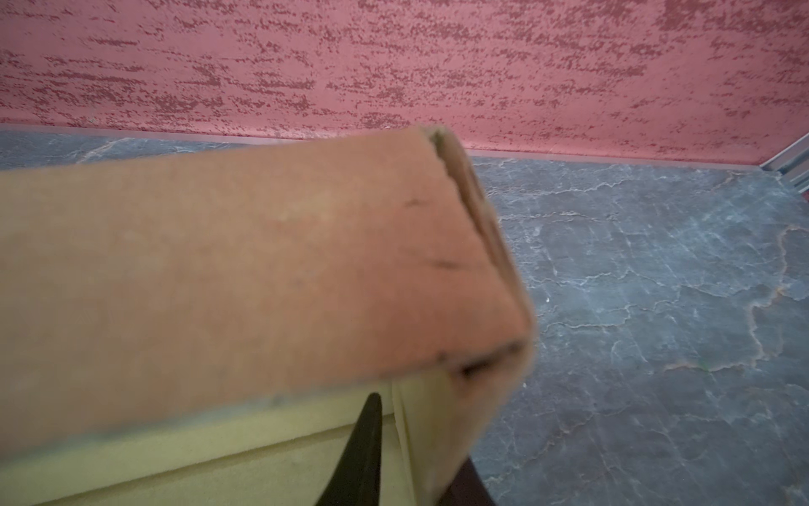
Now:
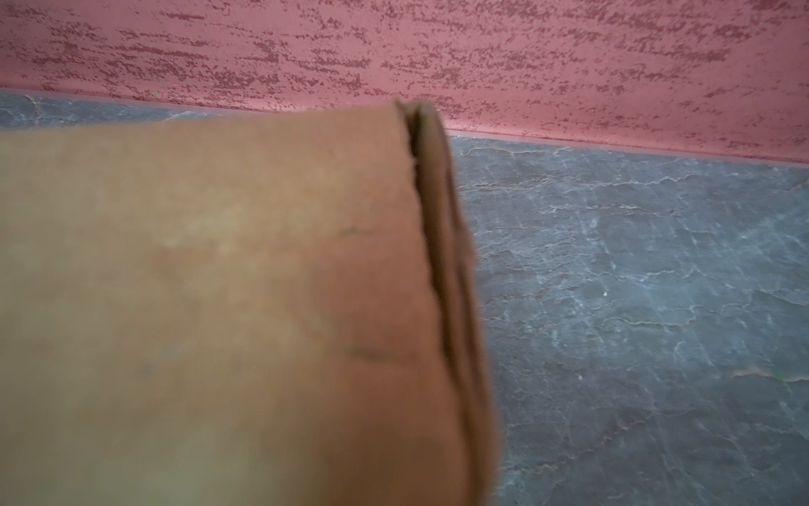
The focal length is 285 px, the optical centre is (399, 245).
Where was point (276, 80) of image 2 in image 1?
[220, 103]
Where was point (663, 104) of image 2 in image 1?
[596, 115]
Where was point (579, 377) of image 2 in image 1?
[523, 385]
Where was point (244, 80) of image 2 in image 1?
[187, 104]
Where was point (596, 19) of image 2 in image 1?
[524, 40]
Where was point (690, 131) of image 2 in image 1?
[623, 139]
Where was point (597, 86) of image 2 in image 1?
[534, 100]
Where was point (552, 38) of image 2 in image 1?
[486, 57]
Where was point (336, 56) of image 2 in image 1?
[279, 78]
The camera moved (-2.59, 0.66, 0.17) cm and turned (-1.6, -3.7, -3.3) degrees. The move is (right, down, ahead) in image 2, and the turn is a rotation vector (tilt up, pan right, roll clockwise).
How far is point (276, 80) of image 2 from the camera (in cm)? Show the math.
In image 1: (220, 103)
Lens distortion: small, but non-square pixels can throw off triangulation
Depth ≈ 28.0 cm
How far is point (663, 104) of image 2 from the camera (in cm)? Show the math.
In image 1: (596, 115)
Lens distortion: small, but non-square pixels can throw off triangulation
Depth ≈ 26.4 cm
